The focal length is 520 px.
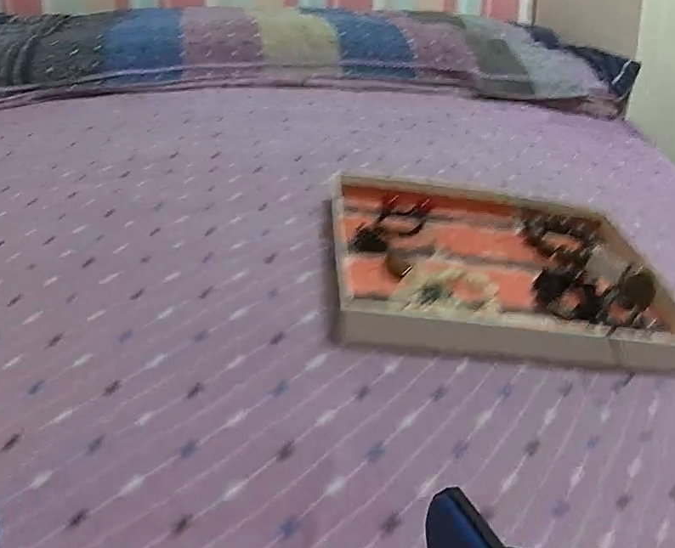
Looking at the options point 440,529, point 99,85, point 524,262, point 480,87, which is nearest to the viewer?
point 440,529

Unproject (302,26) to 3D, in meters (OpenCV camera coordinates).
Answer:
(-0.048, -0.534, 1.048)

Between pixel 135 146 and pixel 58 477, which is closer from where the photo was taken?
pixel 58 477

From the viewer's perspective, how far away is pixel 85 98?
93.8 centimetres

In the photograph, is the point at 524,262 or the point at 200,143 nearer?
the point at 524,262

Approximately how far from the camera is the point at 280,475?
0.260 metres

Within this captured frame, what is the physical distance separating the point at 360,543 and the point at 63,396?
19.9 centimetres

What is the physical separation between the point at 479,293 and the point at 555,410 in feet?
0.363

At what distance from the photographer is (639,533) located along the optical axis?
0.250 m

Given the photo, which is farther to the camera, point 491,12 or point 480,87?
point 491,12

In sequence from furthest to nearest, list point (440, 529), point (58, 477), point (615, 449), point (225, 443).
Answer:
point (615, 449) → point (225, 443) → point (58, 477) → point (440, 529)

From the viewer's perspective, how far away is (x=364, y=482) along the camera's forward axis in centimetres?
26.6

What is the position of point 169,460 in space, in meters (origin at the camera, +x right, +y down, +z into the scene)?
(-0.088, 0.099, 0.257)

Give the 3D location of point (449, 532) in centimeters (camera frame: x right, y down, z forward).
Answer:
(2.6, 5.2, 9.9)

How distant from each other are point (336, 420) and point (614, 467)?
0.192 m

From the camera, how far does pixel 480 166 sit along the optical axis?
718 mm

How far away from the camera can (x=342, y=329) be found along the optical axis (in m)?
0.360

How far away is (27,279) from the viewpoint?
38.9 cm

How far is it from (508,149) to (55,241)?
696 mm

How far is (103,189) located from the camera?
0.547 m

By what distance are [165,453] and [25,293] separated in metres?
0.212

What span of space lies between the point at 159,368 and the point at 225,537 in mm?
133

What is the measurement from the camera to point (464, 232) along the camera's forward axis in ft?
1.750
